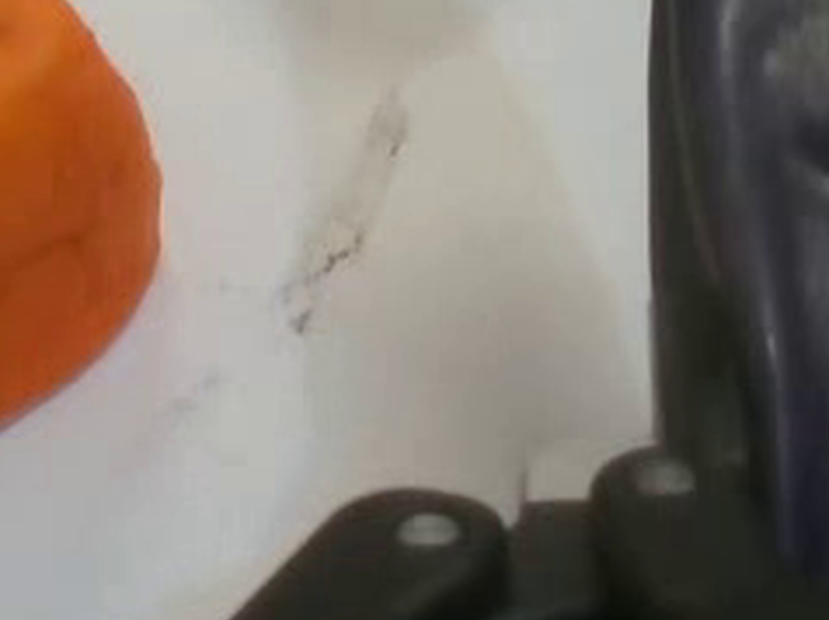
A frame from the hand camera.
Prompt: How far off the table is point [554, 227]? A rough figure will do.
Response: around 0 cm

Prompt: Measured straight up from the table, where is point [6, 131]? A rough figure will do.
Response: around 4 cm

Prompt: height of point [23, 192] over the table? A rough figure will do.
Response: around 3 cm

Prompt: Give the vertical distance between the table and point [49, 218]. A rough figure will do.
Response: around 3 cm

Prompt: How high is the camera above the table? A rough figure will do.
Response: around 25 cm

